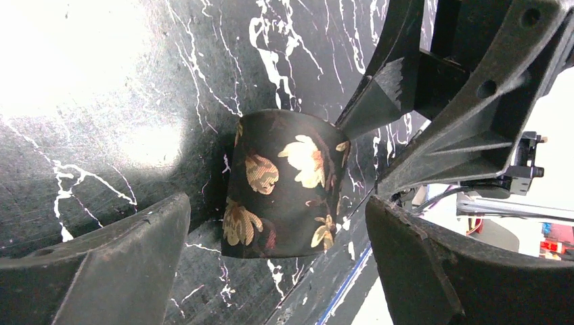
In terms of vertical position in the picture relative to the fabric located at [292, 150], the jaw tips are further down.
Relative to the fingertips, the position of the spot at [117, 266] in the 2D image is lower.
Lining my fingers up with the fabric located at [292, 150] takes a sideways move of 0.8 centimetres to the right.
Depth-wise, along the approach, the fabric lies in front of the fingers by 2.4 centimetres.
